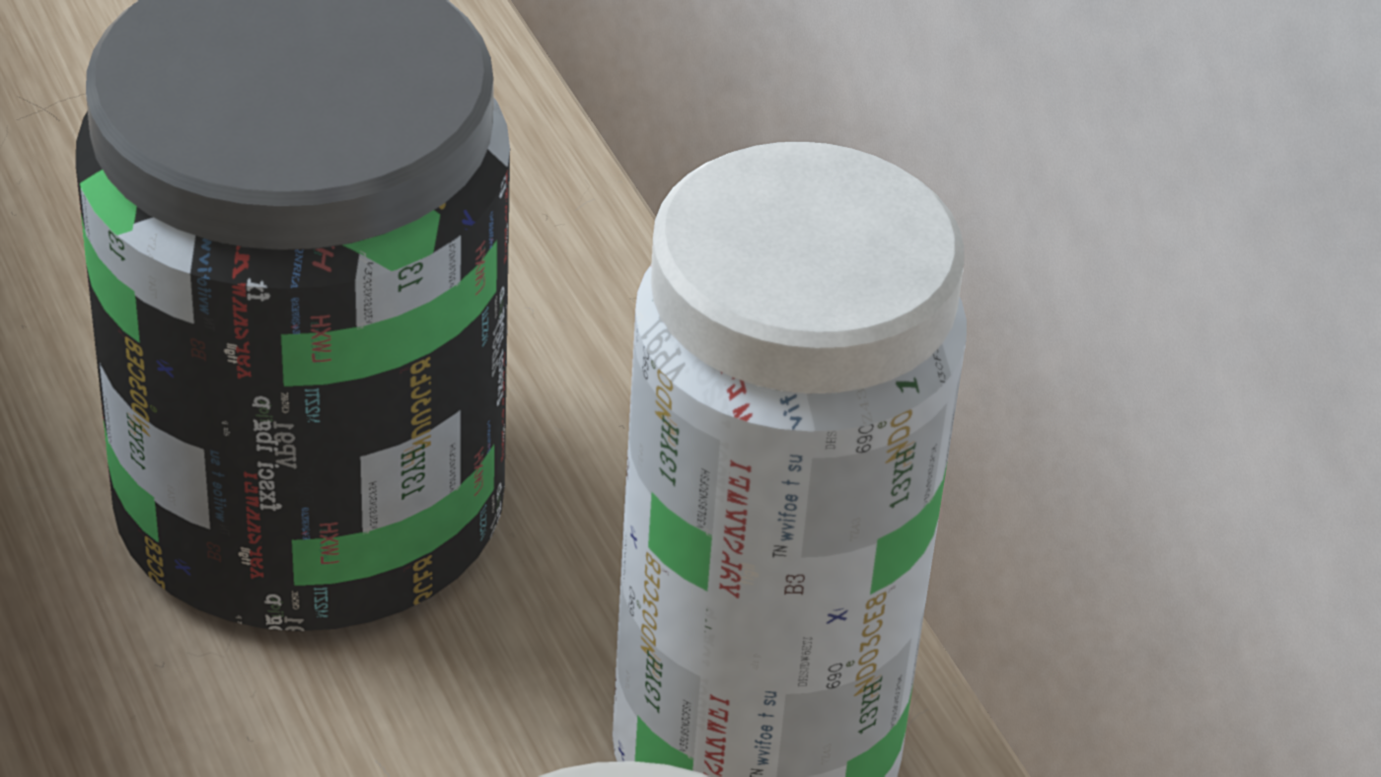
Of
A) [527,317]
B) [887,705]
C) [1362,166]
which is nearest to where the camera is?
[887,705]

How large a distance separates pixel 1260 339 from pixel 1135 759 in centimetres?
20.0

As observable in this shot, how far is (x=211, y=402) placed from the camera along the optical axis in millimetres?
629

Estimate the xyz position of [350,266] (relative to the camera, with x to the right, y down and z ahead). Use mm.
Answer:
(-67, -24, 607)

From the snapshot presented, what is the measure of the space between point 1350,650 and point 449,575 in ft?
1.037

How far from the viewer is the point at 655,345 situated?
565mm

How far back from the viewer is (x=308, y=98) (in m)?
0.616

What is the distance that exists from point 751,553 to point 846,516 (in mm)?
20

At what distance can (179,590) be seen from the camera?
0.676 metres

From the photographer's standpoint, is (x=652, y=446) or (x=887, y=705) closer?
(x=652, y=446)

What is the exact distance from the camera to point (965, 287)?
3.479 feet

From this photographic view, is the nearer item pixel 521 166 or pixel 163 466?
pixel 163 466

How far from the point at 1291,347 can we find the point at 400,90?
0.343 meters

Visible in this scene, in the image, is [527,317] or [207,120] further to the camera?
[527,317]

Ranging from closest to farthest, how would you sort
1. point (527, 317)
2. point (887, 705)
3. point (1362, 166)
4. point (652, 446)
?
point (652, 446)
point (887, 705)
point (527, 317)
point (1362, 166)

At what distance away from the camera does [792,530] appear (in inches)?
22.46

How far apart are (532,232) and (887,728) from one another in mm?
206

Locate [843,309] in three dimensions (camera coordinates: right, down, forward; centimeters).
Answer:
(2.7, -1.4, 54.7)

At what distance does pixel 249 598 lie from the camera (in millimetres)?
668

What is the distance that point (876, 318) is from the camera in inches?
21.47

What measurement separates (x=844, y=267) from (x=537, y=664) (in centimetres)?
16.0

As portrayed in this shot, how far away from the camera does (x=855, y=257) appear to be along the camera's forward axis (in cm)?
55.7

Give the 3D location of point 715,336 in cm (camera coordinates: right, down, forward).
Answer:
(0.4, -0.9, 54.8)
